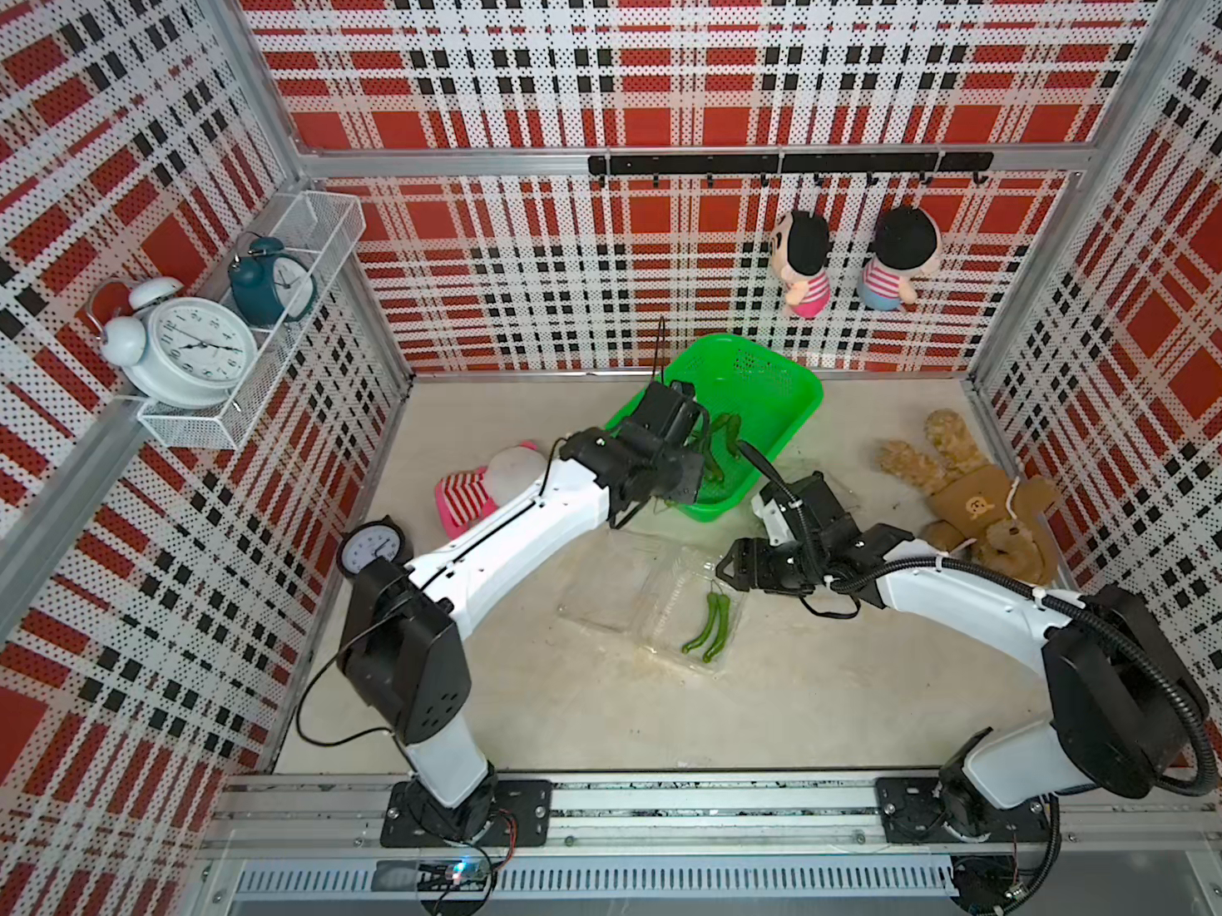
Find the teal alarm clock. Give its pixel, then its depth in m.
(269, 284), 0.723 m
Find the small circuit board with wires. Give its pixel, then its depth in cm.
(437, 876), 73.1 cm
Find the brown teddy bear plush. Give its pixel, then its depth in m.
(991, 516), 0.933 m
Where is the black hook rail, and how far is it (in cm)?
(764, 167), 90.4 cm
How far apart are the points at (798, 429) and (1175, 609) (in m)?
0.566
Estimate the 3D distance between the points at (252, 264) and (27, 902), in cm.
64.2
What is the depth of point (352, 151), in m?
0.908
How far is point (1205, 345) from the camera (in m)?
0.758
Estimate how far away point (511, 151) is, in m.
0.921
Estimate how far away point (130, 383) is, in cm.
61.8
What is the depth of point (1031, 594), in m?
0.487
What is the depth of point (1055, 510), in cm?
105.4
